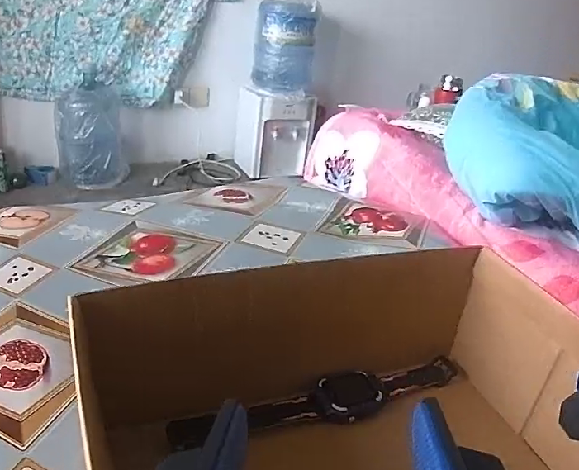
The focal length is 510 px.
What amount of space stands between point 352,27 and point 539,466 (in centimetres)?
216.9

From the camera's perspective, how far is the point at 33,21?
5.681ft

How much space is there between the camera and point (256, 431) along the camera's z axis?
329 mm

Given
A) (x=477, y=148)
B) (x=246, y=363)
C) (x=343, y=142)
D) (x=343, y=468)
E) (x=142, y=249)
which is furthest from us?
(x=343, y=142)

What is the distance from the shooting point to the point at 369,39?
221.5 centimetres

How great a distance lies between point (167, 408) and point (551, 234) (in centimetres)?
54.6

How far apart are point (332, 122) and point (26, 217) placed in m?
0.63

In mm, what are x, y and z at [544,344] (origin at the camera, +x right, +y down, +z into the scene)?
(178, 74, 316)

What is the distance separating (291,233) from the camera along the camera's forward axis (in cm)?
61.8

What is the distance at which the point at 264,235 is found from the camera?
61.0 centimetres

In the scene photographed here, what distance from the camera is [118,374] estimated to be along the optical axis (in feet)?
0.99

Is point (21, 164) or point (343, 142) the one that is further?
point (21, 164)

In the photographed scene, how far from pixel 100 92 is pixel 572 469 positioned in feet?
6.31

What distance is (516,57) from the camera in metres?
2.46

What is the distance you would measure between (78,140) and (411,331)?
5.761 ft

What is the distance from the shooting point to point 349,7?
2.12 metres

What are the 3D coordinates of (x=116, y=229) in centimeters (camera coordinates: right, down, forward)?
(-20.8, -1.0, 58.9)

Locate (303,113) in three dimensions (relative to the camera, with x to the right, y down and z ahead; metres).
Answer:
(0.054, -0.507, 2.076)

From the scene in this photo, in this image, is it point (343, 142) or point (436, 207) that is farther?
point (343, 142)

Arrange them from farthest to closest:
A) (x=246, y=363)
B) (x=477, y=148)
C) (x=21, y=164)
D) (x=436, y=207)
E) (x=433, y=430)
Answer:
1. (x=21, y=164)
2. (x=436, y=207)
3. (x=477, y=148)
4. (x=246, y=363)
5. (x=433, y=430)

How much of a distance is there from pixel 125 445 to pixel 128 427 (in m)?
0.02

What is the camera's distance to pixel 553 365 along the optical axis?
30.8cm

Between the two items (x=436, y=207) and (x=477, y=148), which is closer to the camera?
(x=477, y=148)
